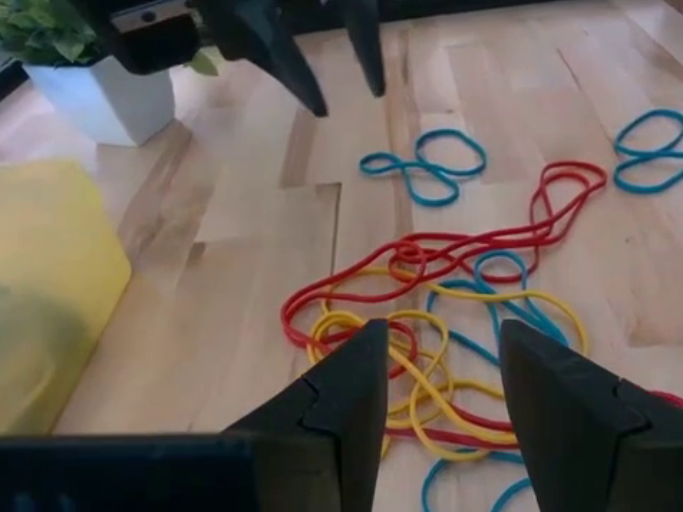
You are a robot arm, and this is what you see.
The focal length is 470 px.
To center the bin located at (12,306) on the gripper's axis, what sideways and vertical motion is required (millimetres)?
left: 162 millimetres, down: 23 millimetres
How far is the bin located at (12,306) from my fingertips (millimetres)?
about 176 millimetres
